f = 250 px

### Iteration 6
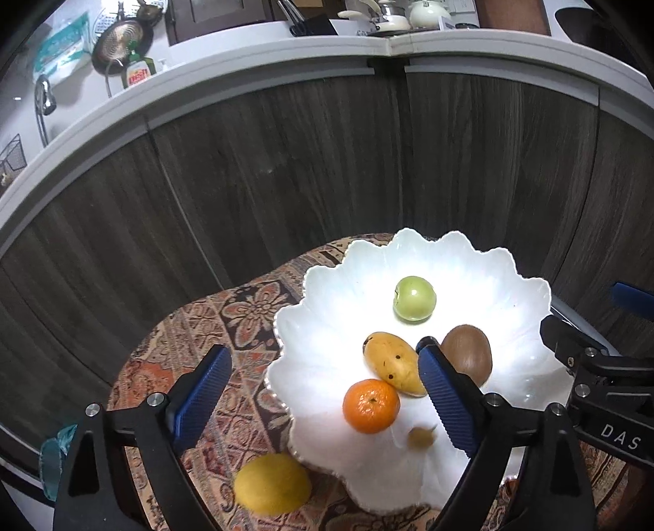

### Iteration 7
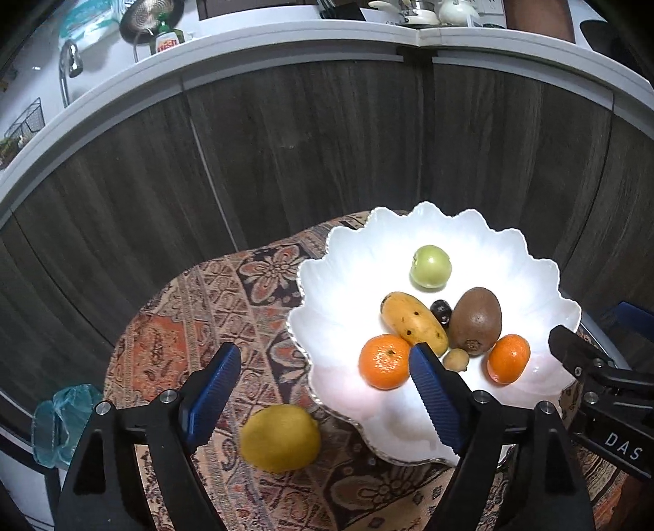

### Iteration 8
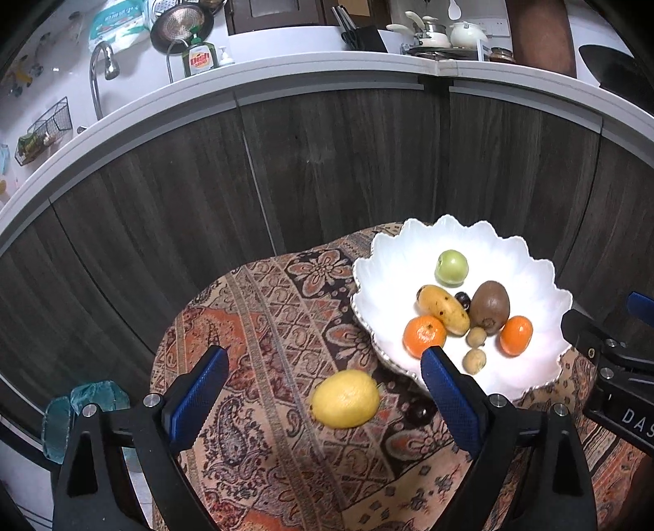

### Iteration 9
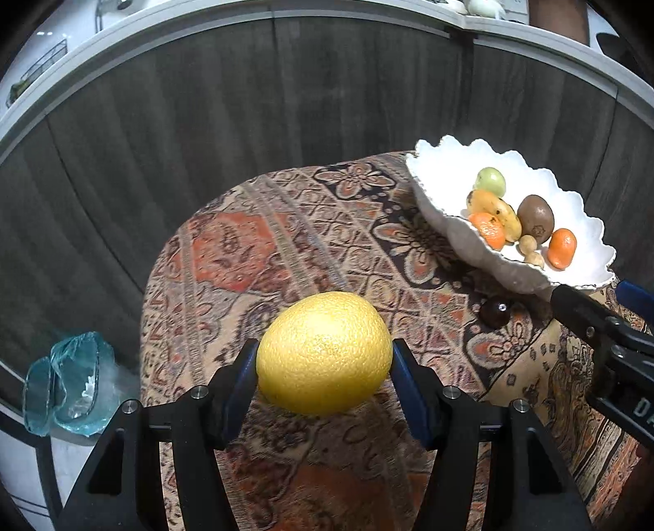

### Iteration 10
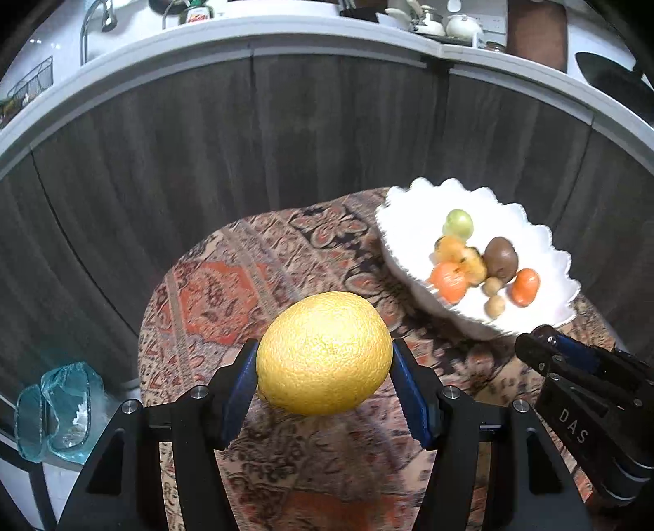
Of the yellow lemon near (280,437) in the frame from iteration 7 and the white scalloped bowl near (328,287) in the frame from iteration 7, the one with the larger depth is the white scalloped bowl.
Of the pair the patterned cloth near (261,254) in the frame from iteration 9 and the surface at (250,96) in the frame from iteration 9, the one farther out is the surface at (250,96) in the frame from iteration 9.
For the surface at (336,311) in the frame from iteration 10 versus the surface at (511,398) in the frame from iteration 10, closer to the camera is the surface at (336,311) in the frame from iteration 10.
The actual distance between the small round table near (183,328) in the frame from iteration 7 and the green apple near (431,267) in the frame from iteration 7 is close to 303 mm.
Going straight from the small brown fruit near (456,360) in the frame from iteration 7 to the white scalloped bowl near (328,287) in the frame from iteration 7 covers 144 mm.
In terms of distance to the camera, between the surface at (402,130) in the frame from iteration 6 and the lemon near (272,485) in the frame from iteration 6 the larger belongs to the surface at (402,130) in the frame from iteration 6.
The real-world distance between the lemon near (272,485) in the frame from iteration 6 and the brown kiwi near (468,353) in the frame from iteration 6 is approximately 183 mm.
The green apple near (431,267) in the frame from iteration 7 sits 253 mm from the camera.
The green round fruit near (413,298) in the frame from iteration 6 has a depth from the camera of 246 mm.
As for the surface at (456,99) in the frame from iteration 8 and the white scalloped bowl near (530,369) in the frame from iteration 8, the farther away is the surface at (456,99) in the frame from iteration 8.
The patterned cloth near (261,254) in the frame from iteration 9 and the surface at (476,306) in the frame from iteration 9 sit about 210 mm from each other.
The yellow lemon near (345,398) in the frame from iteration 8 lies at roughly 193 mm from the camera.
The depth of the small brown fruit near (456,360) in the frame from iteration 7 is 190 mm.
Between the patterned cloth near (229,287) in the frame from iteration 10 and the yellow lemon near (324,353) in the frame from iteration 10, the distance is 230 mm.
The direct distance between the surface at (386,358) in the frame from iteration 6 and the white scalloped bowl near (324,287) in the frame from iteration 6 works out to 106 mm.
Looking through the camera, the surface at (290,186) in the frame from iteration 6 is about 426 mm away.
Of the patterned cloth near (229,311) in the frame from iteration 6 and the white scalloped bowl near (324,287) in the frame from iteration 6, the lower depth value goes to the white scalloped bowl.
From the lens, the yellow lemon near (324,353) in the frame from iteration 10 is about 86 mm away.
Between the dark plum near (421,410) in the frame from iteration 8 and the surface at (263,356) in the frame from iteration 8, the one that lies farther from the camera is the surface at (263,356) in the frame from iteration 8.
